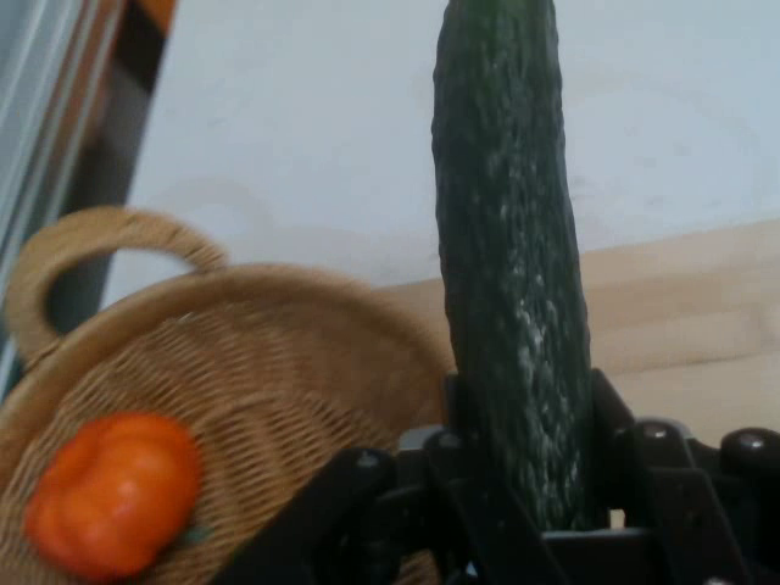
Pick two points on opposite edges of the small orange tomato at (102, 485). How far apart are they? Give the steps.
Actual size ~ 6.1 cm
Endpoints: (53, 461), (183, 527)
Size in the image = sqrt((183 - 53)**2 + (527 - 461)**2) = 146 px
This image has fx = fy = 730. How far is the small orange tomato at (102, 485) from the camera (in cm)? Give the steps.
Depth = focal length * actual size / size in the image = 730 * 6.1 / 146 = 30.5 cm
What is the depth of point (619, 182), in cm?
39.6
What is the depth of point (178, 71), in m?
0.505
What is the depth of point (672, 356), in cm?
35.2
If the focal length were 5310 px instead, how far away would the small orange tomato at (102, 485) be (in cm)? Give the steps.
Depth = focal length * actual size / size in the image = 5310 * 6.1 / 146 = 221.9 cm
